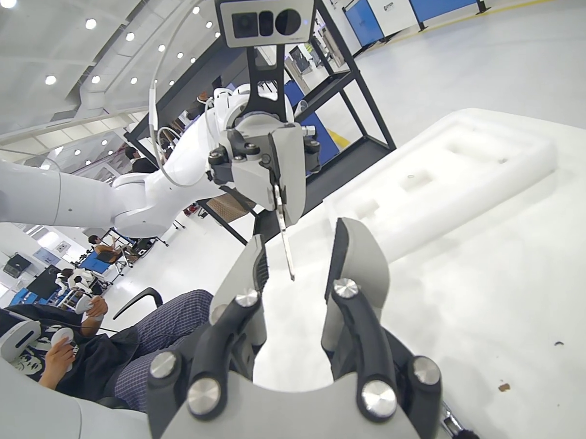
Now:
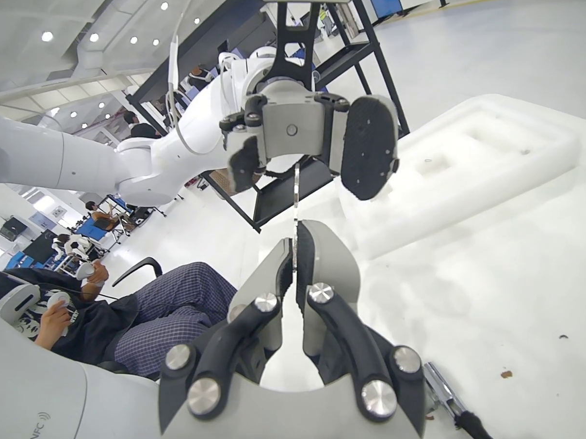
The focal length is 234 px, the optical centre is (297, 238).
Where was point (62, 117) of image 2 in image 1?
[66, 155]
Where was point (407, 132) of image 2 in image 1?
[393, 149]
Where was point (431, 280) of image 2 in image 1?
[422, 294]
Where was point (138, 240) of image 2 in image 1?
[140, 271]
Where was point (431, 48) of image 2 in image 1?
[414, 69]
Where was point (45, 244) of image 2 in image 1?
[49, 279]
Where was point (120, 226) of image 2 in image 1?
[123, 257]
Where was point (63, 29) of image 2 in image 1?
[66, 72]
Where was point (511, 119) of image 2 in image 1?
[487, 131]
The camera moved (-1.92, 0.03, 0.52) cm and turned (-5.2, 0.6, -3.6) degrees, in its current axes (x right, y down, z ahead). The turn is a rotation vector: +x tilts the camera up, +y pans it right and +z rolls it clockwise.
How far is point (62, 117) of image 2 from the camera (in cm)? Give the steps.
Same point in image 1: (66, 155)
Lens distortion: too large to triangulate
Depth by eye ≈ 472.8 cm
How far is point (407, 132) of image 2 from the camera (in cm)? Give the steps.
Same point in image 1: (393, 149)
Lens distortion: small
Corrected for the turn = (393, 149) rotated by (5.2, -0.6, 3.6) degrees = (400, 131)
Parallax in x = 400 - 407 = -7 px, too small to triangulate
Depth by eye ≈ 86.1 cm
